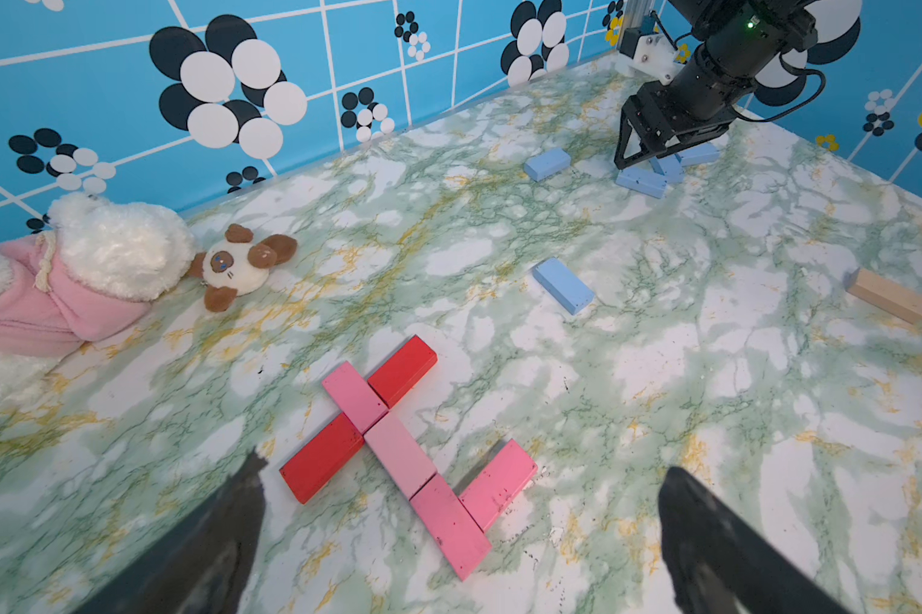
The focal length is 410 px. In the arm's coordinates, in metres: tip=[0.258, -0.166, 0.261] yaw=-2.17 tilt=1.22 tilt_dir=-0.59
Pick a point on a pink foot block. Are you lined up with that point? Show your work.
Pink foot block: pixel (509, 472)
Where the gripper would land if it went straight down: (458, 604)
Offset right in the image ~ 0.041 m
Offset up in the image ~ 0.074 m
Image right, in the arm's axes = (cos(yaw), sin(yaw)) = (cos(-2.17), sin(-2.17)) = (-0.564, -0.826)
Image up, in the arm's axes = (-sin(yaw), cos(yaw)) = (0.826, -0.564)
Move = offset right * image right + offset up * image up = 0.041 * (-0.564, -0.826) + 0.074 * (0.826, -0.564) = (0.038, -0.076) m
Target = tip + move = (0.258, -0.166) + (0.038, -0.076) = (0.296, -0.242) m
Length of the move = sqrt(0.038**2 + (-0.076)**2) = 0.085 m
Lined up (within 0.02 m)? 0.085 >= 0.02, so no
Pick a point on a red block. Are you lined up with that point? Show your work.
Red block: pixel (396, 377)
Where the gripper would land if it went straight down: (458, 604)
Offset right in the image ~ -0.055 m
Offset up in the image ~ 0.150 m
Image right, in the arm's axes = (cos(yaw), sin(yaw)) = (cos(-2.17), sin(-2.17)) = (-0.564, -0.826)
Image up, in the arm's axes = (-sin(yaw), cos(yaw)) = (0.826, -0.564)
Move = offset right * image right + offset up * image up = -0.055 * (-0.564, -0.826) + 0.150 * (0.826, -0.564) = (0.155, -0.039) m
Target = tip + move = (0.258, -0.166) + (0.155, -0.039) = (0.413, -0.205) m
Length of the move = sqrt(0.155**2 + (-0.039)**2) = 0.160 m
Lined up (within 0.02 m)? 0.160 >= 0.02, so no
